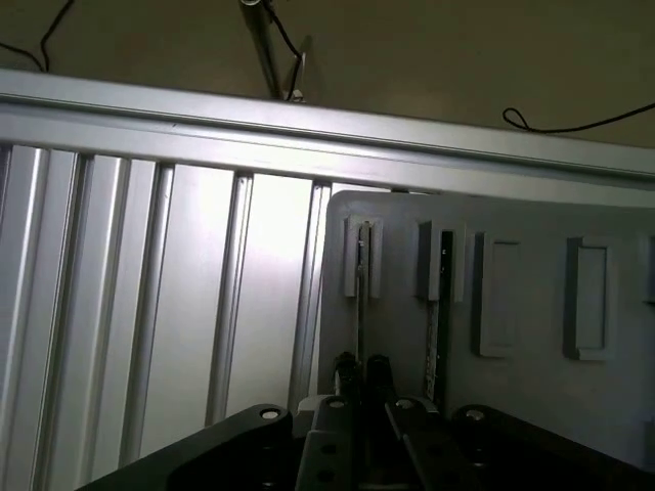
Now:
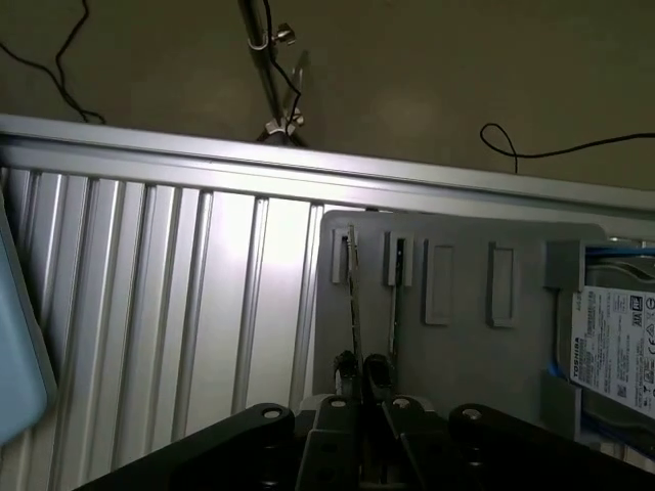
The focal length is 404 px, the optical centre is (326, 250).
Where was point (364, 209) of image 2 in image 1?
[389, 190]
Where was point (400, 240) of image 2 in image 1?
[446, 234]
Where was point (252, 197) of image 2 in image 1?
[230, 173]
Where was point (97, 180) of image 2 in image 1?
[10, 147]
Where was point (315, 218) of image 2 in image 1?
[319, 202]
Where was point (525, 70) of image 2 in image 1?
[545, 57]
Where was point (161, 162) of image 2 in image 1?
[102, 123]
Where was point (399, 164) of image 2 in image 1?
[438, 127]
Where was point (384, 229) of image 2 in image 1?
[418, 218]
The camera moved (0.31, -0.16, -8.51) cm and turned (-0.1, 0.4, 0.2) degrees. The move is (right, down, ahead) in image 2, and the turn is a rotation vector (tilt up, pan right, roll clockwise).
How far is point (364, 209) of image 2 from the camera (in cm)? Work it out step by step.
Same point in image 1: (389, 190)
Lens distortion: small
Corrected for the turn = (389, 190) rotated by (0.1, -0.4, -0.2) degrees = (386, 189)
Shift in x = 386 - 364 = 22 px
Pixels from centre = 386 - 326 = 60 px
Depth = (focal length · move right - pixels from centre · move ahead) / shift = (404 · 0.31 - 60 · (-8.51)) / 22 = (125.24 - (-510.6)) / 22 = 635.84 / 22 = 28.9 cm
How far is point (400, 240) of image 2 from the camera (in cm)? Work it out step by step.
Same point in image 1: (446, 234)
Lens distortion: small
Corrected for the turn = (446, 234) rotated by (0.1, -0.4, -0.2) degrees = (443, 233)
Shift in x = 443 - 400 = 43 px
Pixels from centre = 443 - 326 = 117 px
Depth = (focal length · move right - pixels from centre · move ahead) / shift = (404 · 0.31 - 117 · (-8.51)) / 43 = (125.24 - (-995.67)) / 43 = 1120.91 / 43 = 26.1 cm
